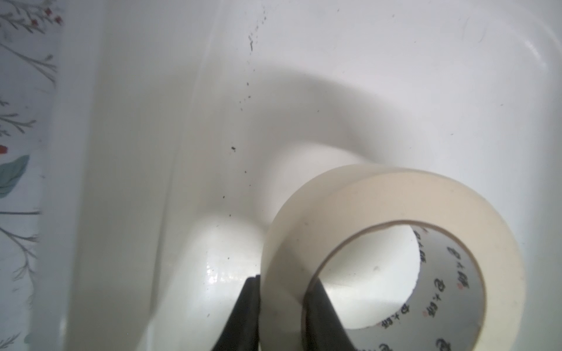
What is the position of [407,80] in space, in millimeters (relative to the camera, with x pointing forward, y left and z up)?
(154, -99, 70)

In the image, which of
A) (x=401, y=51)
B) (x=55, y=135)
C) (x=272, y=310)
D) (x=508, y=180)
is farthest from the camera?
(x=508, y=180)

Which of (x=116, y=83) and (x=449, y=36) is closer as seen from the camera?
(x=116, y=83)

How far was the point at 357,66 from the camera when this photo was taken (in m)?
0.148

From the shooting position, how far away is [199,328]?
0.149 m

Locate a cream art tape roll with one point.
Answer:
(395, 206)

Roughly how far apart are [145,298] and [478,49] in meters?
0.316

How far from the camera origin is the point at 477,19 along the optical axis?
15.8 cm

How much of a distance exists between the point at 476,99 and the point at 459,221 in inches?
5.63

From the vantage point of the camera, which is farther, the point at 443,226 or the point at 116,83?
the point at 116,83

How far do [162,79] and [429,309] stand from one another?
0.214 m

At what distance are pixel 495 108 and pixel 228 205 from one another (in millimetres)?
235

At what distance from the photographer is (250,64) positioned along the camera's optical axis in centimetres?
13.8

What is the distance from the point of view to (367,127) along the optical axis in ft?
0.501

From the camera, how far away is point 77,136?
12.9cm

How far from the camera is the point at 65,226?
0.131m

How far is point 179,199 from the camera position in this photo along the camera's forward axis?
0.140m

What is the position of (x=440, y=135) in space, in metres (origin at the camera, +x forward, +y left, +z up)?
(0.161, -0.131, 0.031)
